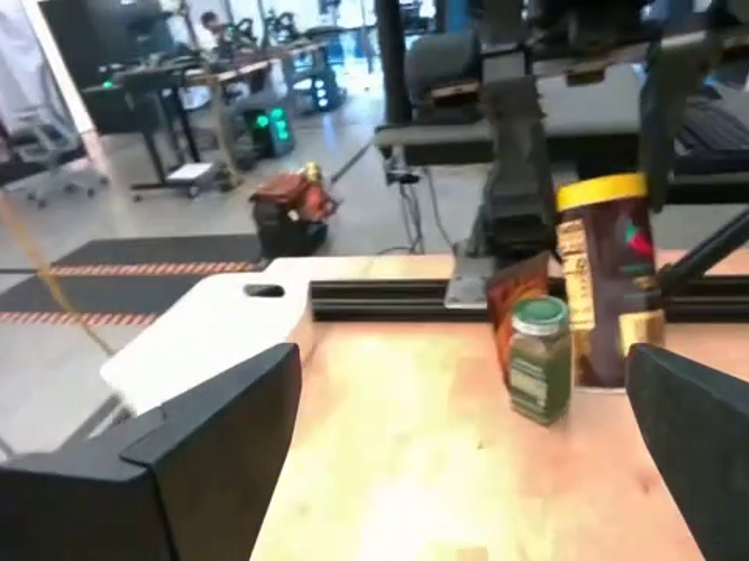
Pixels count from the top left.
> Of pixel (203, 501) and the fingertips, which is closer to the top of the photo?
the fingertips
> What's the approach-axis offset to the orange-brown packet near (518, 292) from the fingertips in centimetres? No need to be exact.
33
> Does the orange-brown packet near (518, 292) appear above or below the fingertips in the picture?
above
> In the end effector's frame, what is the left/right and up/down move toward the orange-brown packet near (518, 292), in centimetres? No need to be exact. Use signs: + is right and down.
(+8, +11)
